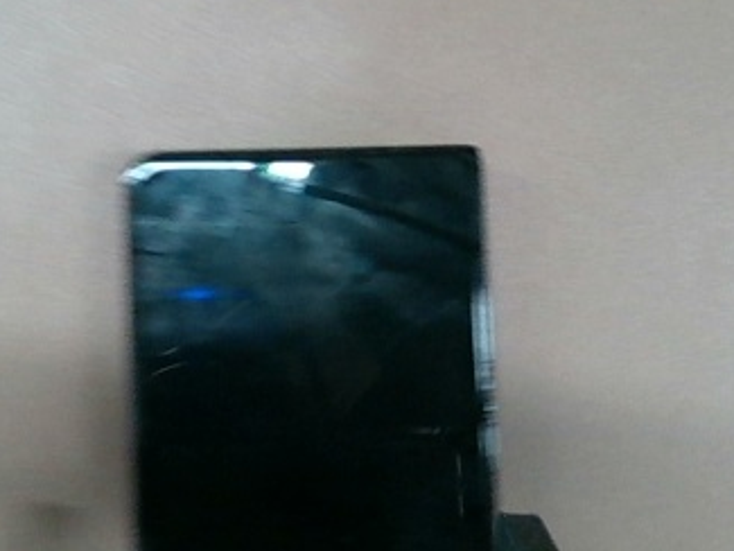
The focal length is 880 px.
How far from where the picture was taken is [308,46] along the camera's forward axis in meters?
0.176

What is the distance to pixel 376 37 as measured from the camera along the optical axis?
178 mm

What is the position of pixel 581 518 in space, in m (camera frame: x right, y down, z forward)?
(0.045, 0.051, 0.193)

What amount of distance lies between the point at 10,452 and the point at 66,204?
5.0cm

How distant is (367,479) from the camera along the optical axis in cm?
16.5

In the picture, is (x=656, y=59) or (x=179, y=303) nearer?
(x=179, y=303)

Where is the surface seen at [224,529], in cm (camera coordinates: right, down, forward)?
(-2.6, 4.6, 16.2)

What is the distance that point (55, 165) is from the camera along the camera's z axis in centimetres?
16.8

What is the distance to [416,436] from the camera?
16.6 centimetres

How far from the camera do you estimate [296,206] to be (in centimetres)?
16.2

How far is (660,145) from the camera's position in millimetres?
192

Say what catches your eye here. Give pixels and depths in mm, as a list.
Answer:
- phone (310, 421): 163 mm

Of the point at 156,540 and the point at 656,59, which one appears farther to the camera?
the point at 656,59

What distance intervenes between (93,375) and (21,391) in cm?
1.4

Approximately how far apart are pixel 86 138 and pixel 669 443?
5.43 inches

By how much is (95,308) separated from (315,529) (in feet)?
0.196

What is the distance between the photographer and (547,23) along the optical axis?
0.607 feet
